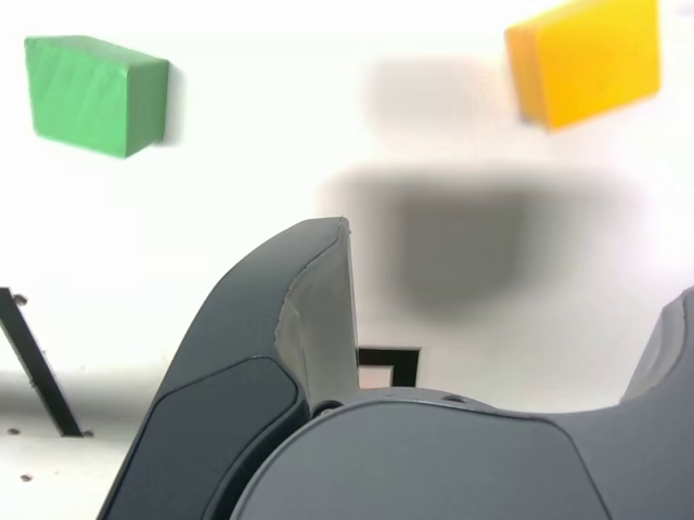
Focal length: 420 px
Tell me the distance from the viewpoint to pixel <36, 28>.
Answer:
About 19.5 centimetres.
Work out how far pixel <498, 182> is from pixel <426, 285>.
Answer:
About 7.2 centimetres.
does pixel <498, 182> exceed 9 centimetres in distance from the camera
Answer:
Yes.
